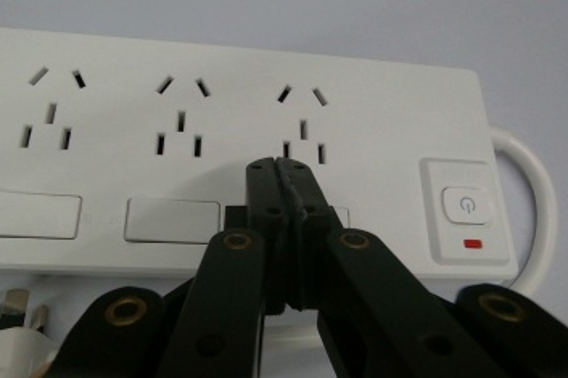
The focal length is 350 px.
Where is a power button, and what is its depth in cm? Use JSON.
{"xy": [467, 205], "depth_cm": 12.3}
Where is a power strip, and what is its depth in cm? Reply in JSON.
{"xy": [89, 137], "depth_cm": 11.8}
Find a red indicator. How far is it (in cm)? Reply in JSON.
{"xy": [472, 245], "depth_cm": 11.9}
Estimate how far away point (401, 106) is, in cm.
13.6
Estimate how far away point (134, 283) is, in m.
0.116
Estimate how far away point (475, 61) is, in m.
0.177
